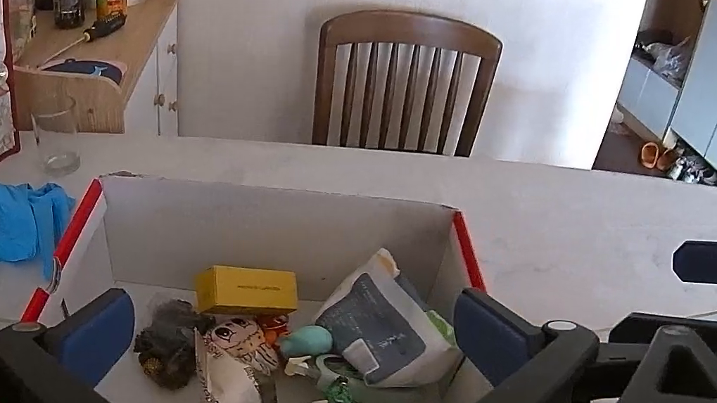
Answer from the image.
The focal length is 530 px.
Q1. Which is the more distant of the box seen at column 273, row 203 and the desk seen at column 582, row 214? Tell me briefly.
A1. The desk lies farther out.

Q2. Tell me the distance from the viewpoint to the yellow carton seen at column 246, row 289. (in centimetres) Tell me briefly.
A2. The camera is 38 centimetres from the yellow carton seen at column 246, row 289.

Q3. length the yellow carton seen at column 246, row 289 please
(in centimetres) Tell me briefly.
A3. Roughly 8 centimetres.

